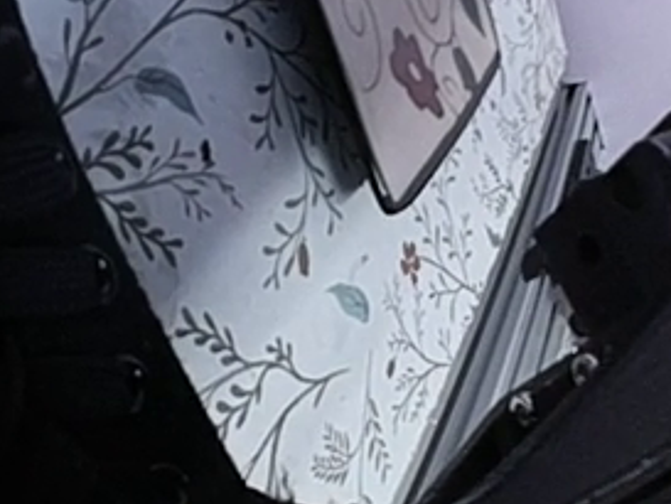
- depth of the spot at column 414, row 146 relative to the spot at column 38, row 89, how much more
Use a full sentence.
- From the camera, the spot at column 414, row 146 is more distant than the spot at column 38, row 89 by 198 millimetres.
- Estimate the real-world distance between the spot at column 460, row 409 and the spot at column 414, row 146. Use a full sentence.
- The spot at column 460, row 409 and the spot at column 414, row 146 sit about 128 millimetres from each other.
- In the actual world, the spot at column 635, row 3 is how far from the spot at column 106, row 242? Use a full sentence.
- The real-world distance between the spot at column 635, row 3 and the spot at column 106, row 242 is approximately 722 millimetres.
- camera to the spot at column 618, row 389 distance pls
Use a full sentence.
- The z-distance from the camera to the spot at column 618, row 389 is 111 millimetres.
- Verify: the spot at column 635, row 3 has smaller depth from the camera than the spot at column 460, row 409. True or false?
- False.
- Give the depth of the spot at column 667, row 82 relative to the camera. Use a full sentence.
- From the lens, the spot at column 667, row 82 is about 754 millimetres away.
- Give the depth of the spot at column 106, row 242 relative to the camera. Use a full sentence.
- The spot at column 106, row 242 has a depth from the camera of 117 millimetres.
